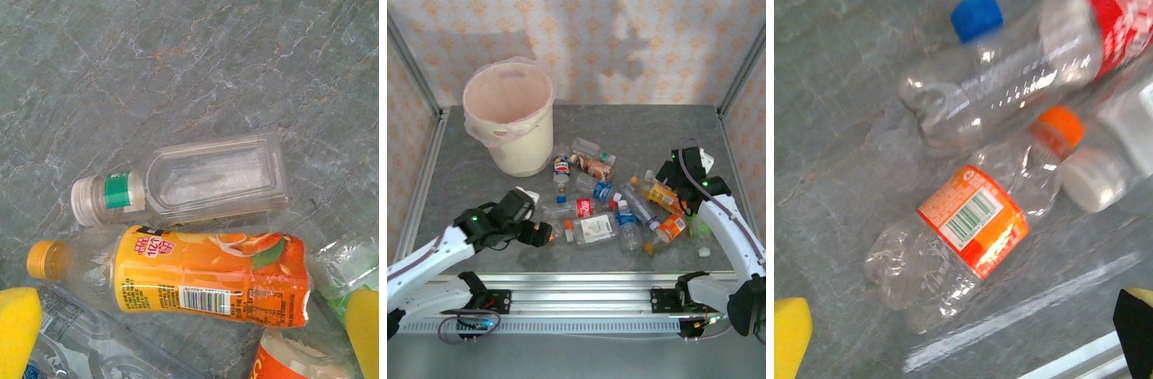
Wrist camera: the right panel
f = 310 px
Calculate the distance from pixel column 1061, row 21 to pixel column 988, row 358. [metres]
0.221 m

Need to know the nearer one: pixel column 1061, row 21 or the bench at column 779, row 118.
pixel column 1061, row 21

I want to know how far pixel column 881, row 143 is from the camera. [metres]
0.217 m

What's the distance from my viewpoint to pixel column 949, row 183 in metres?
0.176 m

0.1 m: is pixel column 787, row 166 farther than that from the camera? Write 1 for yes and 0 for no.
1

Where along the depth axis is pixel column 860, row 77, counting from the camera in metres?
0.218 m

